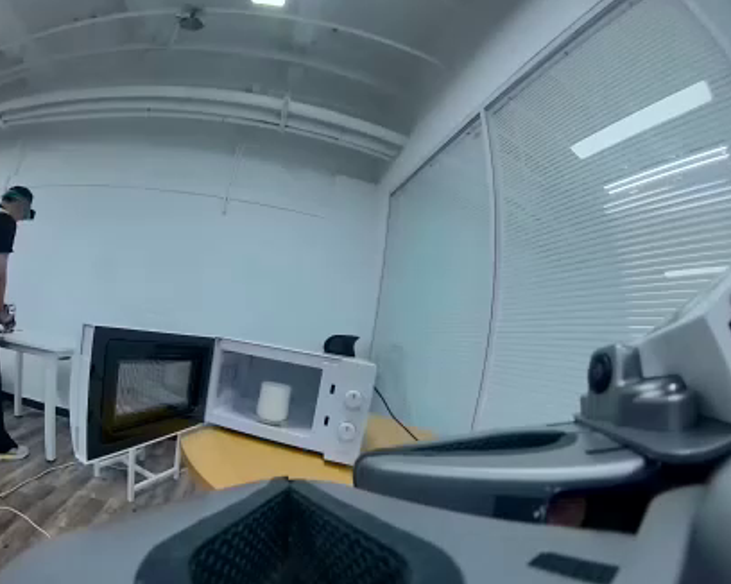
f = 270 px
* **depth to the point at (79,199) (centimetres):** 164.8
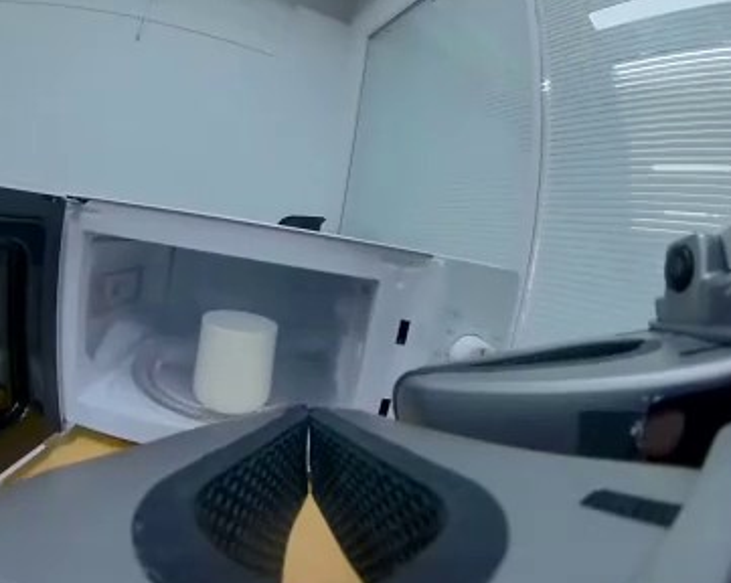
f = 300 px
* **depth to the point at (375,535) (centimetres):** 8.0
